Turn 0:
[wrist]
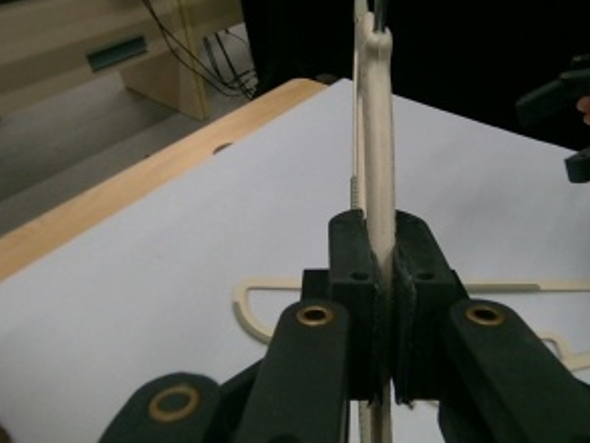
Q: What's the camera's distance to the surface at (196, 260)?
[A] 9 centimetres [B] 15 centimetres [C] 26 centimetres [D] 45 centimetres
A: D
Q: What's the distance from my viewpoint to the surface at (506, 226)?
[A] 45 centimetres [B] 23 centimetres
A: A
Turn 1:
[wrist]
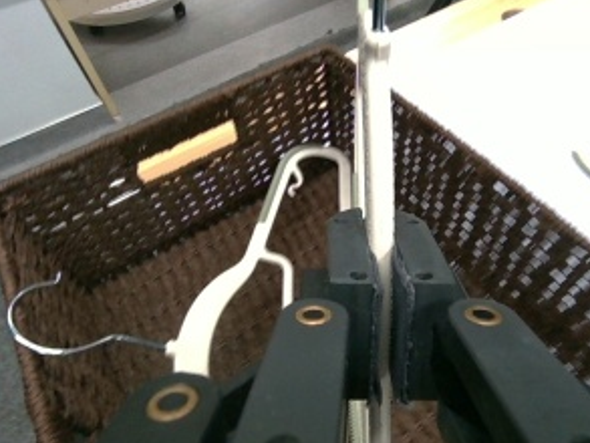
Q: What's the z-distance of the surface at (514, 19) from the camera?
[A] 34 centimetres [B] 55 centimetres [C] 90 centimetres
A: B
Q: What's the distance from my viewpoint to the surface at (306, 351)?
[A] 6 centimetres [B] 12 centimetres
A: A
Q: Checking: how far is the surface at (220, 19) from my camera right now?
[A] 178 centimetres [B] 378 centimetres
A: A
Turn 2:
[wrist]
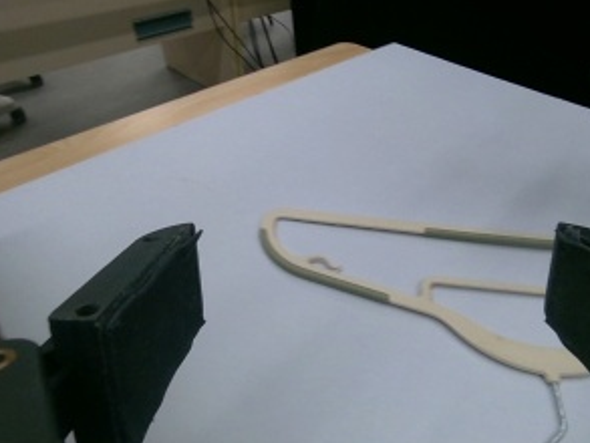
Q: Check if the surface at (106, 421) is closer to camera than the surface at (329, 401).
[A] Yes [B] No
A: A
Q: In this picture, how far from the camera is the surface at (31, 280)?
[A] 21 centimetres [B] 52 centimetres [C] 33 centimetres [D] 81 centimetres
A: C
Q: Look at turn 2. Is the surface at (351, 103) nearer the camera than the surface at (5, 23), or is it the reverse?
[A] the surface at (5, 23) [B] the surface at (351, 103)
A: B
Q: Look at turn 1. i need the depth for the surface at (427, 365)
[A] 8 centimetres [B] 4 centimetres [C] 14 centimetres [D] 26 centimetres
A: A
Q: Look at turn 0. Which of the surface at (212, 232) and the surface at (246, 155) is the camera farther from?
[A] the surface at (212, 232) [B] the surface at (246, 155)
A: B
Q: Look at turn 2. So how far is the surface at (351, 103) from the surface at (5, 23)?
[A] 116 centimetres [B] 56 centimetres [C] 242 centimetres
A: A
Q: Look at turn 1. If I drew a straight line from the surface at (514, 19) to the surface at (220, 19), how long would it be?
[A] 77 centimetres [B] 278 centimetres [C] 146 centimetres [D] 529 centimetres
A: C
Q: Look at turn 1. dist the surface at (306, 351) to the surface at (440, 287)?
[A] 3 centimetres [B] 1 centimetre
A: A
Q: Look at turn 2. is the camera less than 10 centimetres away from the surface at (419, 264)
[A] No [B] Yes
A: A
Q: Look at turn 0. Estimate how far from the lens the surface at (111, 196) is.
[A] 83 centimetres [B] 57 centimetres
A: B
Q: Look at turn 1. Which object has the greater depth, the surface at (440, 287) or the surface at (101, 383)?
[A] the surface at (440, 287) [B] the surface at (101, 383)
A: B
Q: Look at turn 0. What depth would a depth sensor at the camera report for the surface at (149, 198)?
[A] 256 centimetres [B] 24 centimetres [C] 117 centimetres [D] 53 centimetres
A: D
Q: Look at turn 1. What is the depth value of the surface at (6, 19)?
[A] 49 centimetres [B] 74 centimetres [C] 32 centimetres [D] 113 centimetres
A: D
